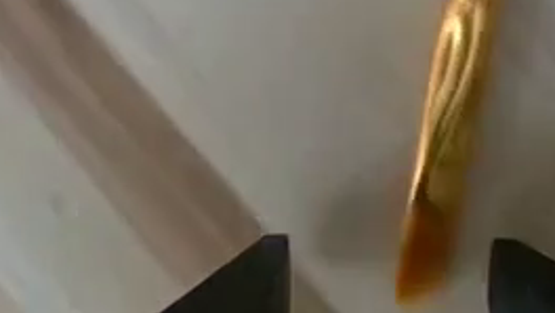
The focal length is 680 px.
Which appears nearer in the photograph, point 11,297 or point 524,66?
point 524,66

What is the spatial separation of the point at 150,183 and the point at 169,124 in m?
0.01

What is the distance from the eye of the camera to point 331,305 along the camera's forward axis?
115mm

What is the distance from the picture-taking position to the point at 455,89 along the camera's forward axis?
0.10 metres

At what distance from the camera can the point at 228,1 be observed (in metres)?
0.11

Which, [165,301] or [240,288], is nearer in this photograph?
[240,288]

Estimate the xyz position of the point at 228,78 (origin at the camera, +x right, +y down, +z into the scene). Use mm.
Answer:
(-8, -13, 112)

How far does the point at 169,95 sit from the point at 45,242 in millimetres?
34

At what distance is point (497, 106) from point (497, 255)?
0.02m

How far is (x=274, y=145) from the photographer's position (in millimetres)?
112

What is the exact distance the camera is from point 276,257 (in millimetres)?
97

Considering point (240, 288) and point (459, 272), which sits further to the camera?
point (459, 272)

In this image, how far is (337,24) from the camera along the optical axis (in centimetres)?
10.8

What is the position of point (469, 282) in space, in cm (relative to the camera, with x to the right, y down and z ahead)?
(3.2, 2.1, 11.0)

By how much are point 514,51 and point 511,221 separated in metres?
0.03

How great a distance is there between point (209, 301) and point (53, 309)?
0.05m

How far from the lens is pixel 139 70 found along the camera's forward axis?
0.11 meters

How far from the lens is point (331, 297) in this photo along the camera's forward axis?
0.11m

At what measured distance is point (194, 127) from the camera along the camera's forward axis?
0.11 m

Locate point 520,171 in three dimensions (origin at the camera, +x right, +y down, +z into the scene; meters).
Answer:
(0.039, 0.002, 0.106)
